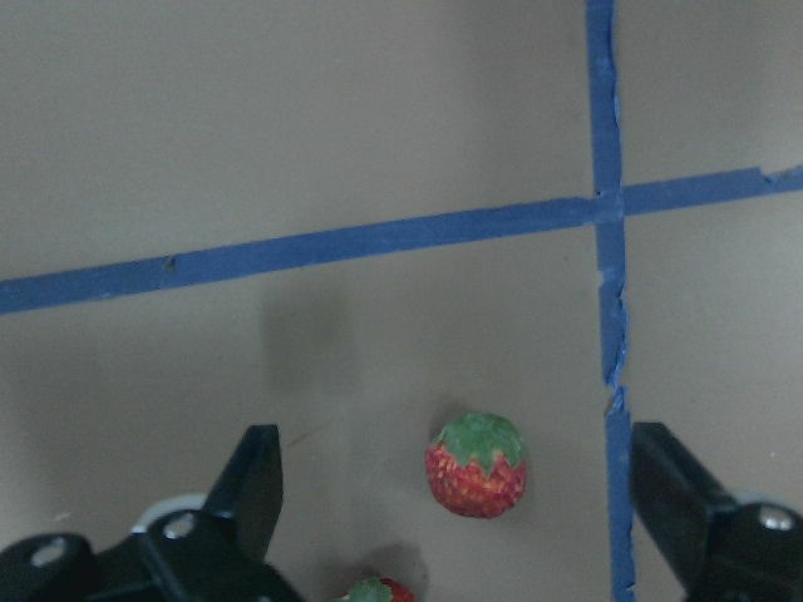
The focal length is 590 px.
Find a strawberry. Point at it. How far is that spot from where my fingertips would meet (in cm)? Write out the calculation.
Where the fingertips would meet: at (453, 441), depth ≈ 15.9 cm
Strawberry: at (474, 458), depth ≈ 17.5 cm
Ahead = object depth - fingertip depth = 17.5 - 15.9 = 1.6 cm
Right of the fingertips ≈ 0.7 cm
Down from the fingertips ≈ 0.9 cm
Straight-line distance = √(ahead² + right² + down²) = √(1.6² + 0.7² + 0.9²) = 2.0 cm
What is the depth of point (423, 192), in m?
0.179
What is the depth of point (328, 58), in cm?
16.7
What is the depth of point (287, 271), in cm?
17.9
